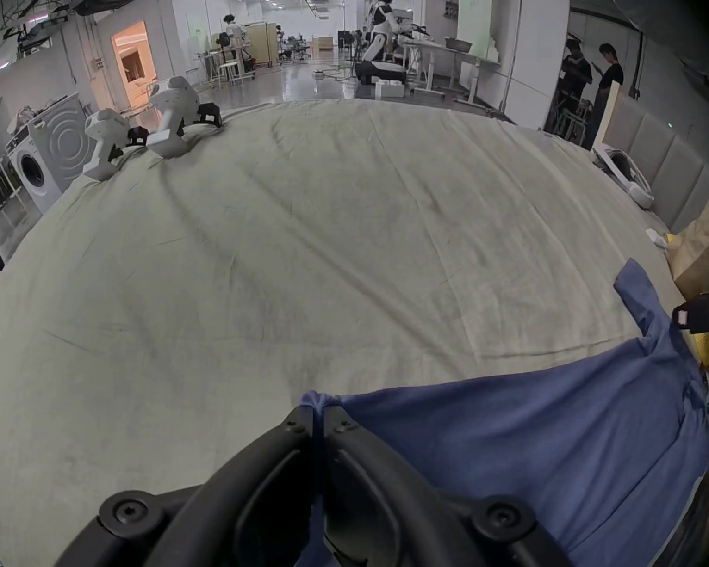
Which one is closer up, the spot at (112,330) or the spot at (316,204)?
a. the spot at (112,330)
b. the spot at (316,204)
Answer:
a. the spot at (112,330)
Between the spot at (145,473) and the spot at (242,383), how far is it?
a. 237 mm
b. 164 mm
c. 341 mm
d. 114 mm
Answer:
d. 114 mm
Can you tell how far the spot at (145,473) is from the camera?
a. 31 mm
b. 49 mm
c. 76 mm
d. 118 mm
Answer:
d. 118 mm
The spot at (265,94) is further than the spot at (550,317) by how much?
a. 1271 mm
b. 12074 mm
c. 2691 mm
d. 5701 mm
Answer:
c. 2691 mm
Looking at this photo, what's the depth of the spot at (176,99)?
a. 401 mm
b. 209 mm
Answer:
a. 401 mm
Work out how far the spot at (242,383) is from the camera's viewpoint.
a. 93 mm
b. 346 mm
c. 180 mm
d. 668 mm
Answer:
c. 180 mm
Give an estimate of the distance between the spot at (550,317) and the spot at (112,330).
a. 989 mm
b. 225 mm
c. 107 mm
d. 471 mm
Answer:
d. 471 mm
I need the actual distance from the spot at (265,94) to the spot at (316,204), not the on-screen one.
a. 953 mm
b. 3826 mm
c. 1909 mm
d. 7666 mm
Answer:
b. 3826 mm
